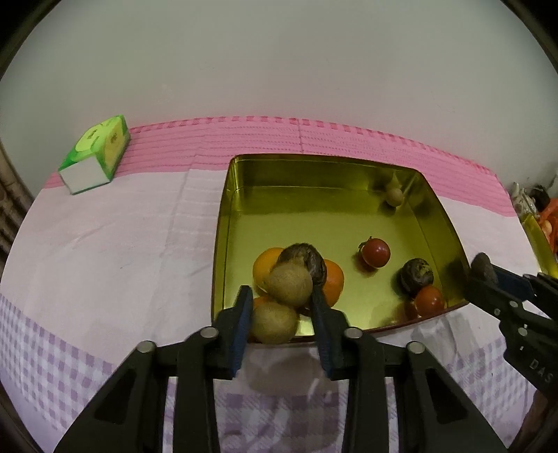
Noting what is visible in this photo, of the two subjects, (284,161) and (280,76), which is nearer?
(284,161)

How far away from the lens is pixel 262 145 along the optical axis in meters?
0.30

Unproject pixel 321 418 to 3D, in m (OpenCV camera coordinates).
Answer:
(0.033, 0.146, 0.123)

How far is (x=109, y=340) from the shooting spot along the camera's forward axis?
0.14 m

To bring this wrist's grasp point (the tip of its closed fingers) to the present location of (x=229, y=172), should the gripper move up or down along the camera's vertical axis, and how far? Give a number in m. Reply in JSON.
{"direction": "up", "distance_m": 0.095}

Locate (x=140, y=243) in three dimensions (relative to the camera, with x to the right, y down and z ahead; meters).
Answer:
(-0.151, 0.009, 0.198)

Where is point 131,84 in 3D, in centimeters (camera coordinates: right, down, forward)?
(-28.6, -29.2, 25.9)

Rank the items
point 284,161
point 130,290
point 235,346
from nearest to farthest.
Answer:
point 235,346 < point 130,290 < point 284,161

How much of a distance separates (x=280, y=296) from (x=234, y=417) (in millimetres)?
116

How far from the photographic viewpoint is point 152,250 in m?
0.20

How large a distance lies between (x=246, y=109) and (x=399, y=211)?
12.15 inches

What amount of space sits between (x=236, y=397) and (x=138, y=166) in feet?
1.09

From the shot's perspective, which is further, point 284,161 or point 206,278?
point 284,161

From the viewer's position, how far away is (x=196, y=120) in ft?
1.12

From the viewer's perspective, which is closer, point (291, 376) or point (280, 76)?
point (291, 376)

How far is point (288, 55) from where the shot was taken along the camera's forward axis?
0.26m

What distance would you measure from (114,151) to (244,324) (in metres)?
0.35

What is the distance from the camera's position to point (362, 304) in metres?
0.18

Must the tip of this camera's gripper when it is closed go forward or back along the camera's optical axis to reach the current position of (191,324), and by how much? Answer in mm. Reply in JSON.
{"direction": "forward", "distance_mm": 30}

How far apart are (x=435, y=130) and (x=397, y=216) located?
0.957ft

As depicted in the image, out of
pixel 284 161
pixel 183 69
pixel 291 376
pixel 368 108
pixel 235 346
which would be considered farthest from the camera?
pixel 368 108

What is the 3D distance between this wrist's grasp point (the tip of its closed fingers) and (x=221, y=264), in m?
0.06

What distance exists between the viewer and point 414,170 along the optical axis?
8.90 inches

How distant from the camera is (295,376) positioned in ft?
0.47

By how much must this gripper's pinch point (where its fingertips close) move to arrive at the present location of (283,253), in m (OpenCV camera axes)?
(0.003, -0.023, 0.015)

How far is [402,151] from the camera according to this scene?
335mm

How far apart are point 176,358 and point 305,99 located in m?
0.40
